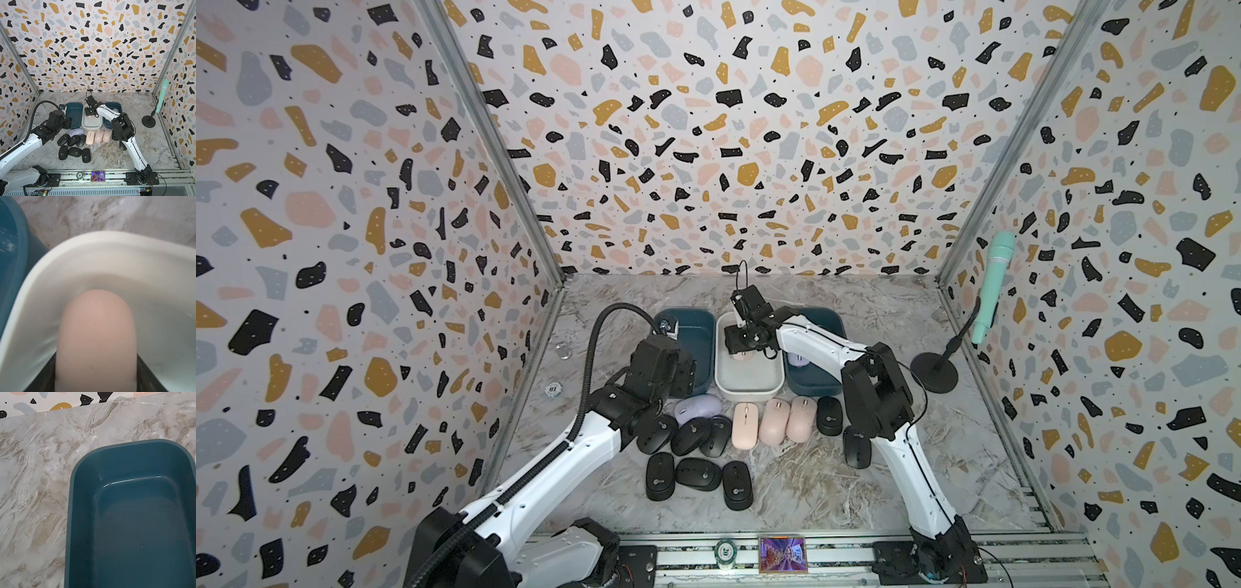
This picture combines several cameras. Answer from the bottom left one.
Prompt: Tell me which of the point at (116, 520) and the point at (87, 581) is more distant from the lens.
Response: point at (116, 520)

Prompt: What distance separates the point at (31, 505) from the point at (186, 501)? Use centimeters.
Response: 24.7

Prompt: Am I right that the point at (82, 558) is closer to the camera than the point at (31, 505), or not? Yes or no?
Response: yes

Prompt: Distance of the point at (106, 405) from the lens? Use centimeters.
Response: 47.3

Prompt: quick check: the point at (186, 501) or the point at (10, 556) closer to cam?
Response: point at (186, 501)

